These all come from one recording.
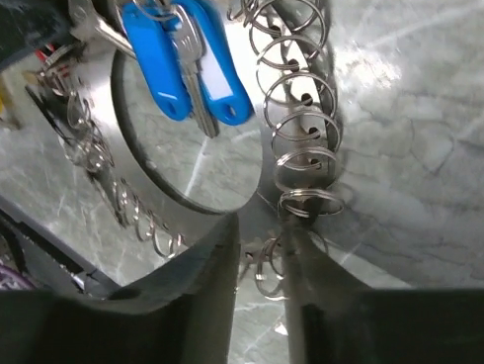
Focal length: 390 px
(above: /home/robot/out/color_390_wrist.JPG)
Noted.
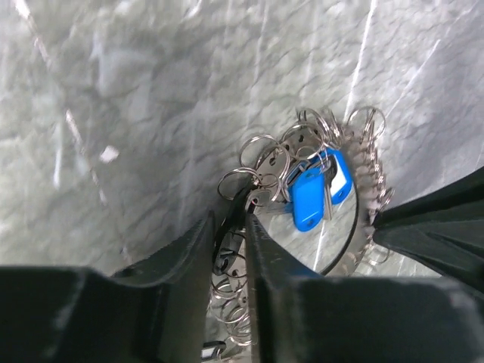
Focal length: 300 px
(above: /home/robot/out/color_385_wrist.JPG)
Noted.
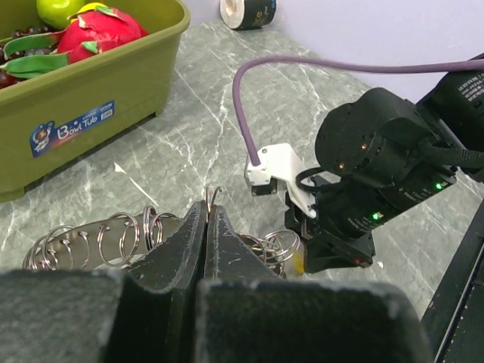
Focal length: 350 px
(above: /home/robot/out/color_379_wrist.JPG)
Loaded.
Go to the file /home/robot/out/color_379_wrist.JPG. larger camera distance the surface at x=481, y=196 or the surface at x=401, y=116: surface at x=481, y=196
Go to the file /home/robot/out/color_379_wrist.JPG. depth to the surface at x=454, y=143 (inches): 10.9
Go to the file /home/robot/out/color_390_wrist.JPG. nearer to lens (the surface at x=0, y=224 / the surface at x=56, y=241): surface at x=56, y=241
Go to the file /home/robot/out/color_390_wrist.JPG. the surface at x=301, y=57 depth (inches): 4.7
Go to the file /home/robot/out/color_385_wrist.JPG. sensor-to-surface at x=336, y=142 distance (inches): 7.4
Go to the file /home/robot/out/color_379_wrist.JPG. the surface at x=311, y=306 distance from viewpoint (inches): 1.3
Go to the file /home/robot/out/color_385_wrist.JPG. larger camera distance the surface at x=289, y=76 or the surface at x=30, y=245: surface at x=289, y=76
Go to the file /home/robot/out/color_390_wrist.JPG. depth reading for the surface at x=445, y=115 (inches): 4.0
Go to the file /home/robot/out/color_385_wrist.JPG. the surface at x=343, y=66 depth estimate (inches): 7.0
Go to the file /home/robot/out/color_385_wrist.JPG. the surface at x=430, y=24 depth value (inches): 8.3
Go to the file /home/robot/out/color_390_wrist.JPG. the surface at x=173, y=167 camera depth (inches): 7.6
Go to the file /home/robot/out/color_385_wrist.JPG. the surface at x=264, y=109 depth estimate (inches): 6.1
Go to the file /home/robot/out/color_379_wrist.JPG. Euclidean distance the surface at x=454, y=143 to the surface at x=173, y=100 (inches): 18.3
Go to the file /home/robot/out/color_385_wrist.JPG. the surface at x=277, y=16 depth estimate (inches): 5.7
